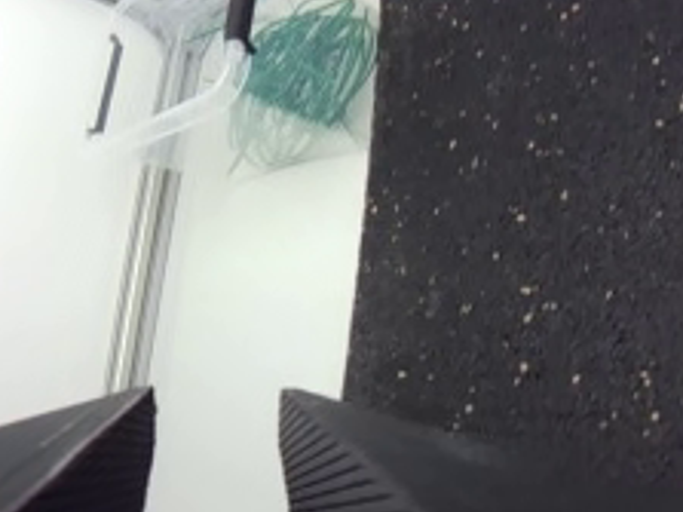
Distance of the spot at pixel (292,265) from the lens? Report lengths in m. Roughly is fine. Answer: roughly 0.66 m
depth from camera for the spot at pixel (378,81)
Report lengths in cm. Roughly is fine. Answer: roughly 60 cm
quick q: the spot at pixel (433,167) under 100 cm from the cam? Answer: yes
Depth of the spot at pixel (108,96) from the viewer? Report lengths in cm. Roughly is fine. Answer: roughly 70 cm
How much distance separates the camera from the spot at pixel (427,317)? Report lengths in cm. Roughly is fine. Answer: roughly 51 cm
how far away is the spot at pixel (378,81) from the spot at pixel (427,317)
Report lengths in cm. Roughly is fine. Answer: roughly 22 cm
